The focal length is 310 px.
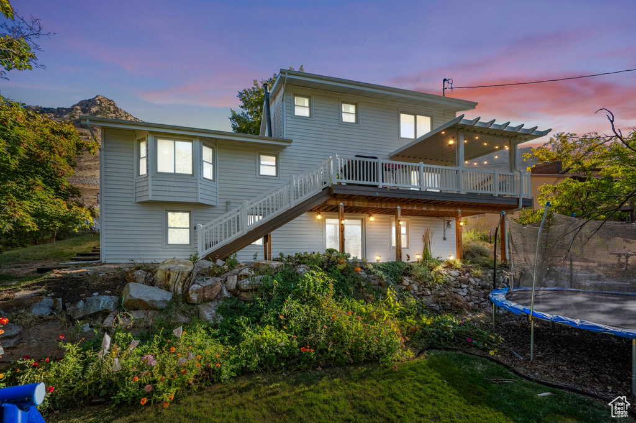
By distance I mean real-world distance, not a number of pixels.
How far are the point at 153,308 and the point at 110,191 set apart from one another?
6.29 metres

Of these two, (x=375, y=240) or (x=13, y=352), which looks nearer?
(x=13, y=352)

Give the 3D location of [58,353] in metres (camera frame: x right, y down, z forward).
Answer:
(-4.29, 2.35, 5.09)

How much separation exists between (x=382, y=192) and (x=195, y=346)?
8.06m

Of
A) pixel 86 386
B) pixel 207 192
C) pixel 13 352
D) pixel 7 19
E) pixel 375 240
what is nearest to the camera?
pixel 86 386

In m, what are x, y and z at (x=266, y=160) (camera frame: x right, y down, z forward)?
(-2.10, -2.08, 12.59)

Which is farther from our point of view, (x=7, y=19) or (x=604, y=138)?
(x=7, y=19)

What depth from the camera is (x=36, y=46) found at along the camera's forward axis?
7996mm

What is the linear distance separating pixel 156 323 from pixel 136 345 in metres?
1.59

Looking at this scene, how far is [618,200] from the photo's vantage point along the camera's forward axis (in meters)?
5.53

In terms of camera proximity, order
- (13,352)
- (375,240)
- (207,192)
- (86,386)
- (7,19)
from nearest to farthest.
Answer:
(86,386) → (13,352) → (7,19) → (207,192) → (375,240)

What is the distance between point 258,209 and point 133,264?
4343 millimetres

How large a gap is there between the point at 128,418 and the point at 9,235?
1019cm

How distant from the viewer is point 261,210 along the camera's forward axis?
9602mm

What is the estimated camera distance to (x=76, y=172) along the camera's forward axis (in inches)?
1104

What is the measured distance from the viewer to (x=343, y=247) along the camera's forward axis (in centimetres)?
1048

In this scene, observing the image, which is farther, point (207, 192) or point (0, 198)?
point (207, 192)

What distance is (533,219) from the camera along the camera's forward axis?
47.6 ft

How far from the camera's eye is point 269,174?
12586 millimetres

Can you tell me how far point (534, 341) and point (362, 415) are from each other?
4.66 m

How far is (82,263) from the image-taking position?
10.0 m

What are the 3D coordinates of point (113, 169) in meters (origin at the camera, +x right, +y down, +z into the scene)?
(-7.13, -1.48, 10.76)

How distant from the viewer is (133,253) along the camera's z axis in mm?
10719
